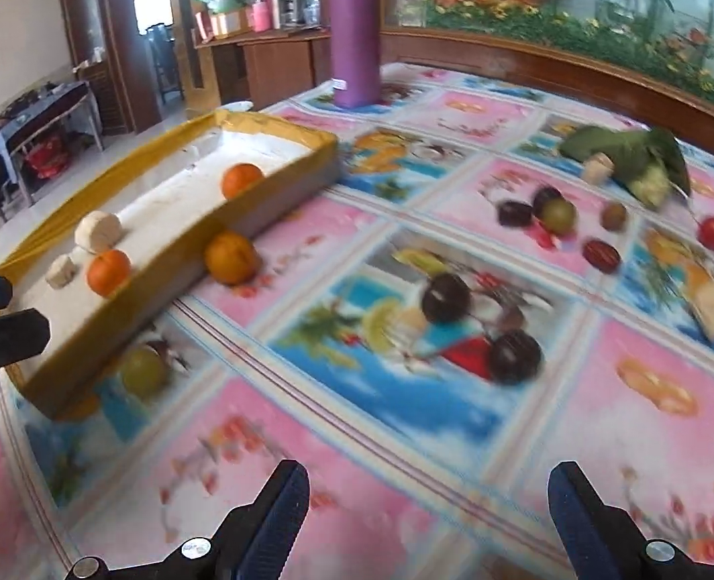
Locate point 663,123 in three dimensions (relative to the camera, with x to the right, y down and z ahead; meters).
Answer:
(0.819, -0.519, 0.860)

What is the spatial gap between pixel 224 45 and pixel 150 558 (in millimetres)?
2272

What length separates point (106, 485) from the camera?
164 millimetres

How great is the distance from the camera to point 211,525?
0.487ft

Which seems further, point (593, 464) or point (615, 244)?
point (615, 244)

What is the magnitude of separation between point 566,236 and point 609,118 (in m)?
0.28

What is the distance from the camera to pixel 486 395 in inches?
7.18

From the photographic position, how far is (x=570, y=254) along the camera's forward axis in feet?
0.82

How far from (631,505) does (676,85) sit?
1222 millimetres

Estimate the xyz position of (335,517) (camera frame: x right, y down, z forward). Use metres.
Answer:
(-0.011, 0.090, 0.148)

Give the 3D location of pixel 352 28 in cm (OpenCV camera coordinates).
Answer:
(-1.9, -31.9, 42.8)

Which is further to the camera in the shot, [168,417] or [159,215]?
[159,215]

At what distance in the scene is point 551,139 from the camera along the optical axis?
397 millimetres

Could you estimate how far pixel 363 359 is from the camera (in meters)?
0.21

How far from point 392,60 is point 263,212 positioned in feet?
4.39

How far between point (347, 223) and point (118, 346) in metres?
0.18

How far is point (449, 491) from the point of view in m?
0.15

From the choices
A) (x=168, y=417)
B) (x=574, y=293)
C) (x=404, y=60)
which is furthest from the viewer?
(x=404, y=60)

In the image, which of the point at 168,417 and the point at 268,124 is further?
the point at 268,124

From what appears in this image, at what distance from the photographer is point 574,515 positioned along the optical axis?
0.07m

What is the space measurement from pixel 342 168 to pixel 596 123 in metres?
0.31

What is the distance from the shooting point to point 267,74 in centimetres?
155.5

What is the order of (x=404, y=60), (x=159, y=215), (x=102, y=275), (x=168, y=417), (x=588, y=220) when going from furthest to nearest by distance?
(x=404, y=60)
(x=159, y=215)
(x=588, y=220)
(x=102, y=275)
(x=168, y=417)
